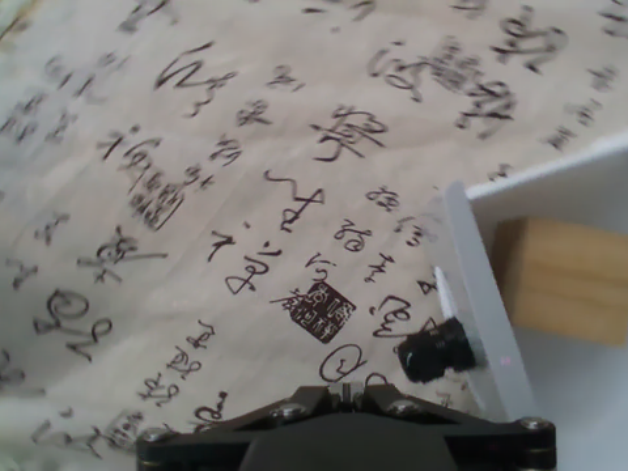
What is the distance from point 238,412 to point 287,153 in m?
0.157

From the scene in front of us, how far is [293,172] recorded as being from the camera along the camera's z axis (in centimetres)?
36.3

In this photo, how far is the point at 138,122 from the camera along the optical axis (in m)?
0.362

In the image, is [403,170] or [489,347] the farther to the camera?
[403,170]

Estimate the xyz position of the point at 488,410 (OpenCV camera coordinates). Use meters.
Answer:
(0.100, 0.100, 0.332)

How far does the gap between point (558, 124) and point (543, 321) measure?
13.9 centimetres

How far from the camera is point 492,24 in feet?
1.219

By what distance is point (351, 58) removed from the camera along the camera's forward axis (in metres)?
0.368

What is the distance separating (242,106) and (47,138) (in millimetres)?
114

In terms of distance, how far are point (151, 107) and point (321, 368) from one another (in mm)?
187

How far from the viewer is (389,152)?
366 millimetres

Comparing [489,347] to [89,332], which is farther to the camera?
[89,332]

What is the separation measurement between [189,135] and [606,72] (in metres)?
0.269

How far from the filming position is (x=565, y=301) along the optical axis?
0.302 meters

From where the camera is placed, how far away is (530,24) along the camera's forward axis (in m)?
0.372

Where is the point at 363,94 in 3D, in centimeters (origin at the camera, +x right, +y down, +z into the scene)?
(3.1, -8.8, 36.7)

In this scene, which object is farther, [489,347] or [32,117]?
[32,117]

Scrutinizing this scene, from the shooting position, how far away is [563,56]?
1.221ft

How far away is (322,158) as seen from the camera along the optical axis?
0.364m

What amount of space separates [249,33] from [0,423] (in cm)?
26.3

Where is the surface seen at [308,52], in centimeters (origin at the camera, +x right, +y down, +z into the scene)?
(-0.4, -11.4, 36.8)
